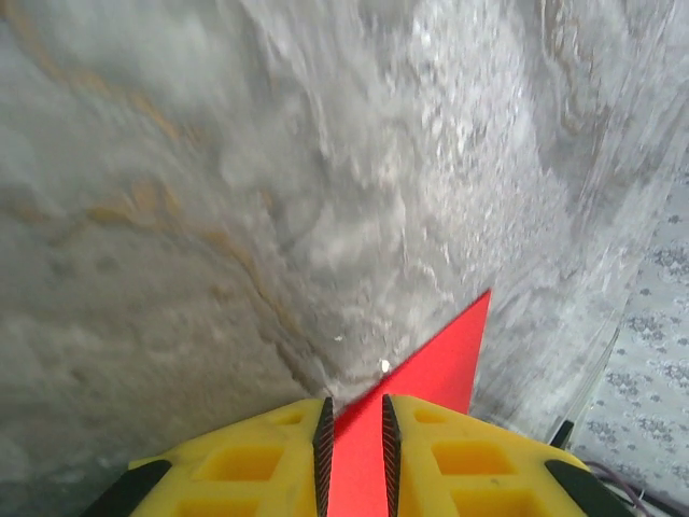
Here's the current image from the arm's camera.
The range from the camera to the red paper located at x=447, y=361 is 14.5cm.
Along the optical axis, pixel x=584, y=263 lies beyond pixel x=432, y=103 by 17.8cm.
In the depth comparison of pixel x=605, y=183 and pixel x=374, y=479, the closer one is pixel x=374, y=479.
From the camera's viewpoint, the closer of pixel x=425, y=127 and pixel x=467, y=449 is pixel x=467, y=449.
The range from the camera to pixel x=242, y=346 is 7.2cm.
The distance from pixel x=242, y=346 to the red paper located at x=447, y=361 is 9.1cm.
